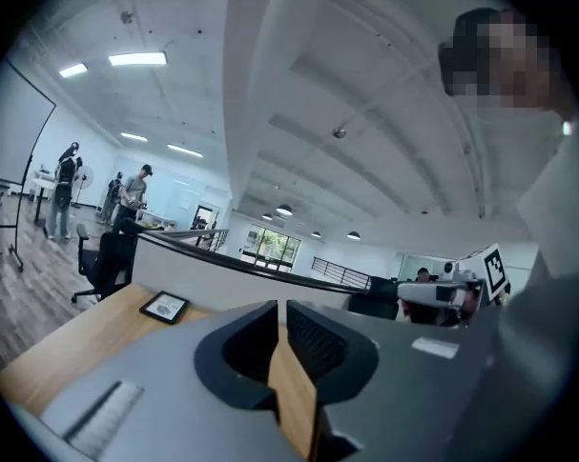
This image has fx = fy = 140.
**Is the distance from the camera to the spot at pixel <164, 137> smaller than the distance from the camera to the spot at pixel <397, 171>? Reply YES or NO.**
NO

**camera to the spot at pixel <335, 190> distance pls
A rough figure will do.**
510 centimeters

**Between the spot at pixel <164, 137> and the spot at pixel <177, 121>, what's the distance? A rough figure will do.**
124 centimeters

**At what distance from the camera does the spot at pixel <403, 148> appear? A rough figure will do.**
224 centimeters

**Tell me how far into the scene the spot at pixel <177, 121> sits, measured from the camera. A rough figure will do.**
311 centimeters

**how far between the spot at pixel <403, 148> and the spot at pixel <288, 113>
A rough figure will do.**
244 centimeters

